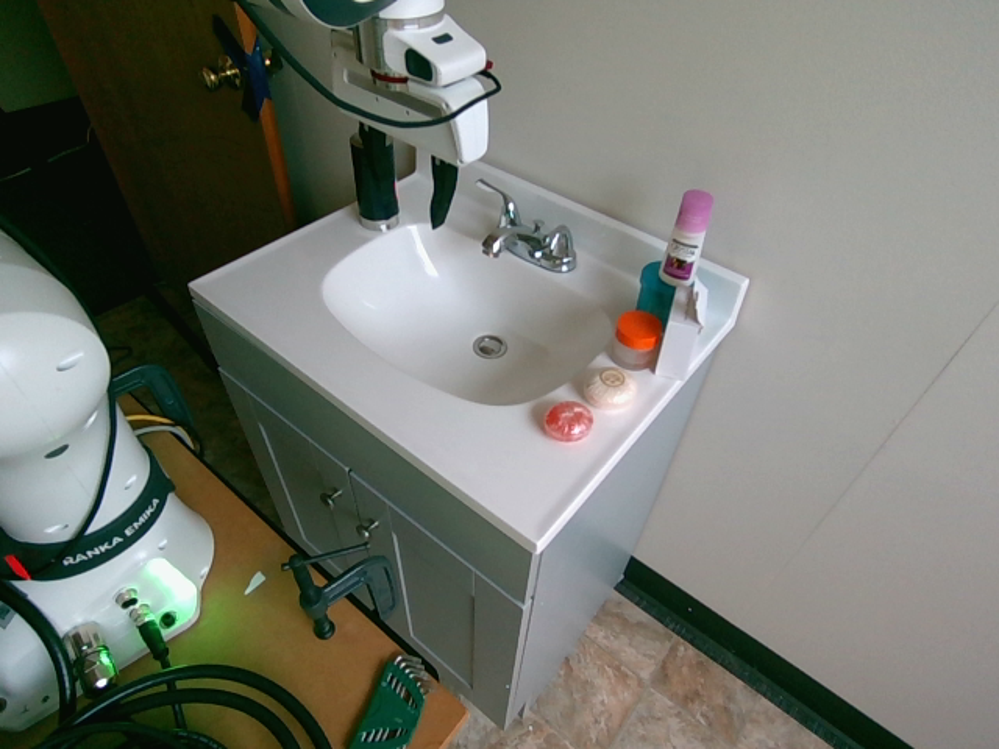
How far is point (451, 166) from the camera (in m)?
0.637
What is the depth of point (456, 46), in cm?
54.5
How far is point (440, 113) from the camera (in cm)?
58.0
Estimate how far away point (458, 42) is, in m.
0.548
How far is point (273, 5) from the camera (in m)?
0.490
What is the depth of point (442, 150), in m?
0.602
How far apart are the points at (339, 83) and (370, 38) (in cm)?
11.4
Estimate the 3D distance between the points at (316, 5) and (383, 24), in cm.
9.2
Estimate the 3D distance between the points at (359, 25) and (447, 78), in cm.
9.5
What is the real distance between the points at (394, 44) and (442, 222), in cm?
19.4
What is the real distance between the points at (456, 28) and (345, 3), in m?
0.133
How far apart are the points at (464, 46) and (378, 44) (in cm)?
7.7
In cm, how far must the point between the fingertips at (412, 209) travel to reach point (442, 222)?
4.8
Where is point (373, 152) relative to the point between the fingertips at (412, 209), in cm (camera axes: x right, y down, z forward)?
-3.9, -5.6, -3.0
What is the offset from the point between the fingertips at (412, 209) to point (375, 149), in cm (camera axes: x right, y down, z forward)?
-3.7, -5.8, -3.4
